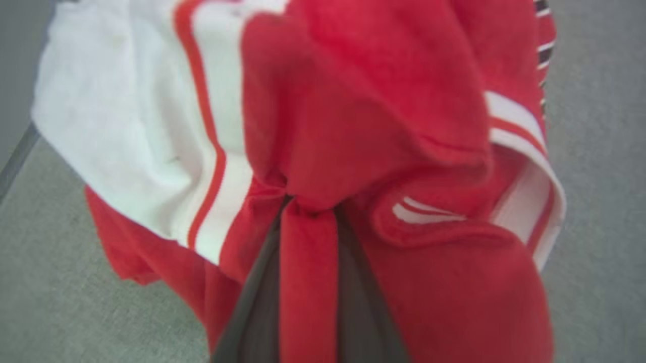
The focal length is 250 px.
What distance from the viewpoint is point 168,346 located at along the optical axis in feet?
0.410

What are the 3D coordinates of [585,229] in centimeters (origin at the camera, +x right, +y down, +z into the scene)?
(15.1, 3.2, 13.2)

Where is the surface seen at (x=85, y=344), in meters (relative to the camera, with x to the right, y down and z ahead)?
(-0.131, 0.095, 0.128)

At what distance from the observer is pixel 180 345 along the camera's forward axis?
12.5 cm

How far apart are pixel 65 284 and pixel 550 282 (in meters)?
0.271

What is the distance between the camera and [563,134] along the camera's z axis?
5.44 inches

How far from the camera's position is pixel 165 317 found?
4.95 inches

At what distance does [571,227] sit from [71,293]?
0.931 ft

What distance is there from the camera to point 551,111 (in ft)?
0.458

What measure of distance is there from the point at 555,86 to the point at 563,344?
149 millimetres

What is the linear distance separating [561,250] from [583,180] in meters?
0.044

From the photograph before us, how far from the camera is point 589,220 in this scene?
5.22 inches

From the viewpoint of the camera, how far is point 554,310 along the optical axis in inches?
4.93

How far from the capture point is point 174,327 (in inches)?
4.94
